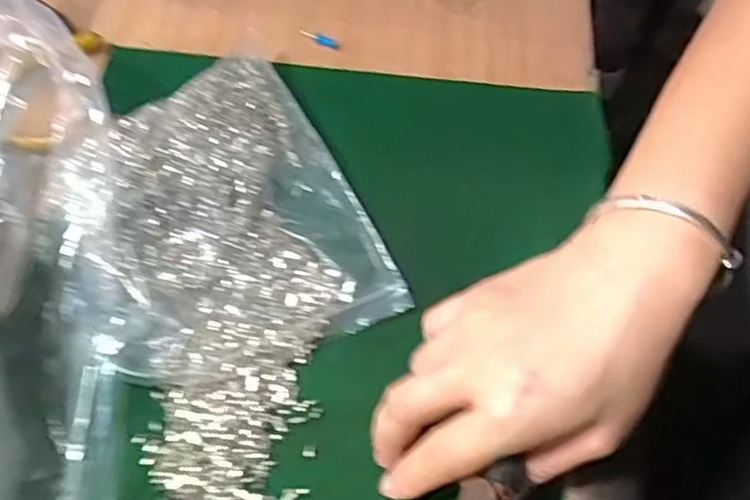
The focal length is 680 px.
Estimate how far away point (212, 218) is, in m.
0.338
